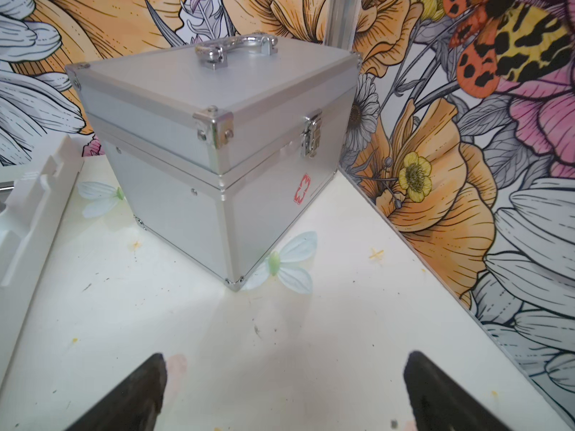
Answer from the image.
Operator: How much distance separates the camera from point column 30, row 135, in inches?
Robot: It's 14.6 inches away.
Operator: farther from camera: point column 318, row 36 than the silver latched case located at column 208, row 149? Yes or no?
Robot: yes
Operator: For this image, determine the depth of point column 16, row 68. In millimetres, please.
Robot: Point column 16, row 68 sits about 325 millimetres away.
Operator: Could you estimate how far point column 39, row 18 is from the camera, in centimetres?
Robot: Around 30.8 centimetres.
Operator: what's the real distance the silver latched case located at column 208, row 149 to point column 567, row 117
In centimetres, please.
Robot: They're about 28.2 centimetres apart.
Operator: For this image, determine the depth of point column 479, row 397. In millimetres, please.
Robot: The camera is 195 millimetres from point column 479, row 397.
